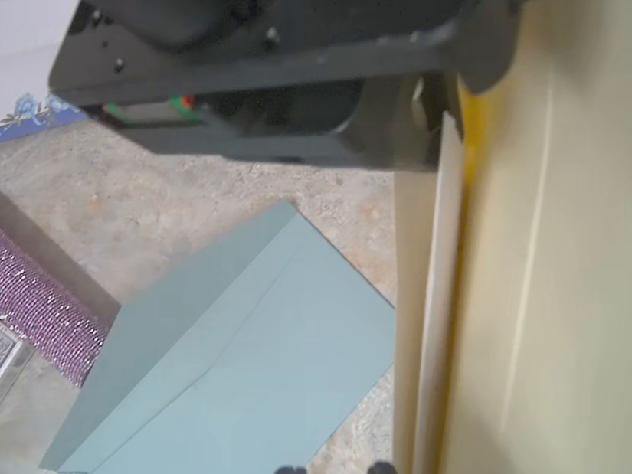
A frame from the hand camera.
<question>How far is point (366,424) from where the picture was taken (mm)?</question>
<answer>Looks like 327 millimetres.</answer>
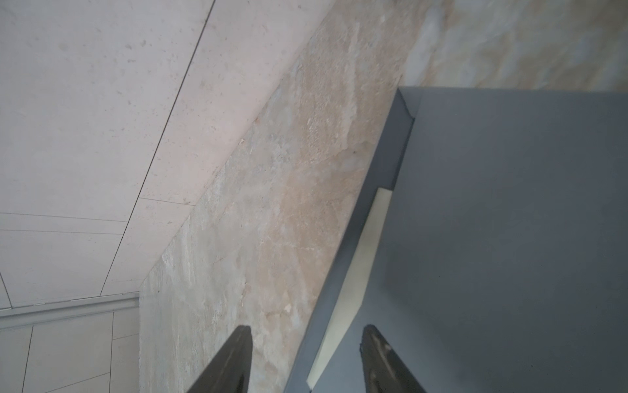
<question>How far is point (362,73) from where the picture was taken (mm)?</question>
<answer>Looks like 138 millimetres.</answer>
